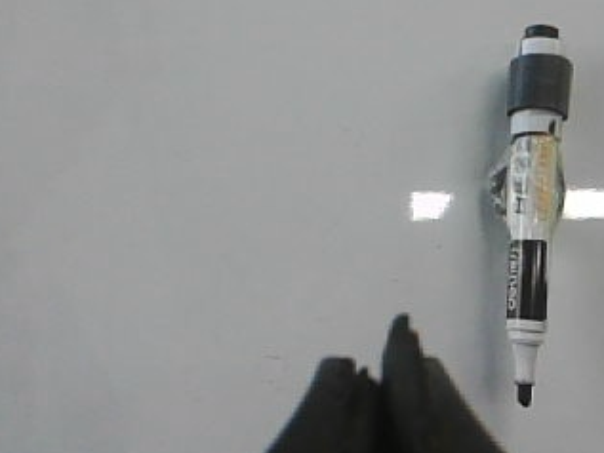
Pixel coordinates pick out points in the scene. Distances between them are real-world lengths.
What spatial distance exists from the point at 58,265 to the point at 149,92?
0.07 metres

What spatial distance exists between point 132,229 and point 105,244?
0.01 m

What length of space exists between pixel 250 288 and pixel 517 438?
0.382ft

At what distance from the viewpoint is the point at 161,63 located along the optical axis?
368 millimetres

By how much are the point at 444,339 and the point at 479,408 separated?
0.094 ft

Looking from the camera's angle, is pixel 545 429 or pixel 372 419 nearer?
pixel 372 419

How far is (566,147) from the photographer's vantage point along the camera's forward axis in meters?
0.36

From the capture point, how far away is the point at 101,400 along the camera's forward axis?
1.177 feet

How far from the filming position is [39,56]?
1.217ft

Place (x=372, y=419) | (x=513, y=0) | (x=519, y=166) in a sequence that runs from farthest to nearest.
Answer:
(x=513, y=0)
(x=519, y=166)
(x=372, y=419)

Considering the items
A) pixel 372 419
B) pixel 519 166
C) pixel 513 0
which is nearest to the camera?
pixel 372 419

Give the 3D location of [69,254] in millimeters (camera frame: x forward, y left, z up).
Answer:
(364, 87, -10)

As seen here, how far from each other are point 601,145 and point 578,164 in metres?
0.01

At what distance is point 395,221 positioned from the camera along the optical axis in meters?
0.36

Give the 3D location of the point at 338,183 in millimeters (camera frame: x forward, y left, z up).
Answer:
(361, -14, 17)

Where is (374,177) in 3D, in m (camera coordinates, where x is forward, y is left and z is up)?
(0.361, -0.028, 0.019)

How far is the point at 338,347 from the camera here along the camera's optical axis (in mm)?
356

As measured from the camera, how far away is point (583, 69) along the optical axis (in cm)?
36.1

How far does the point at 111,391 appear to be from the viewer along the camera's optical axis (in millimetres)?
359

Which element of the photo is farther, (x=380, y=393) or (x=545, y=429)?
(x=545, y=429)

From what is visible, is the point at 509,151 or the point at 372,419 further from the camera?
the point at 509,151

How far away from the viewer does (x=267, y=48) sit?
367 millimetres

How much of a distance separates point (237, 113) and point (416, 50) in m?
0.07
